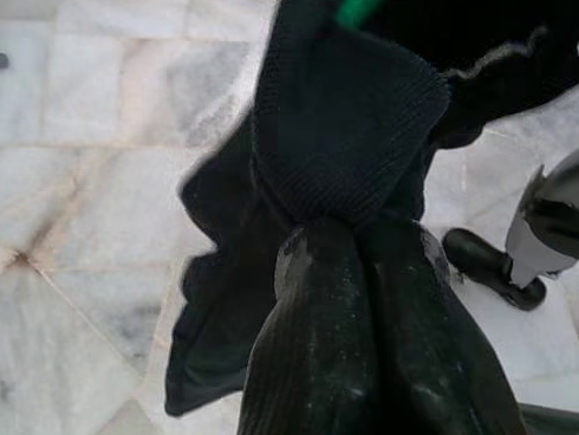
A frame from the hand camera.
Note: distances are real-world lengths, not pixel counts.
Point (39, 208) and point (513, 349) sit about 0.792m from each other.
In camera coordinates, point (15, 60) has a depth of 0.910m.
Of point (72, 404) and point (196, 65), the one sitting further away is point (196, 65).
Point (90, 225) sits 0.807m from the camera.
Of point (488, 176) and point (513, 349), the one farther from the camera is point (488, 176).
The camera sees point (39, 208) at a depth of 0.817m.
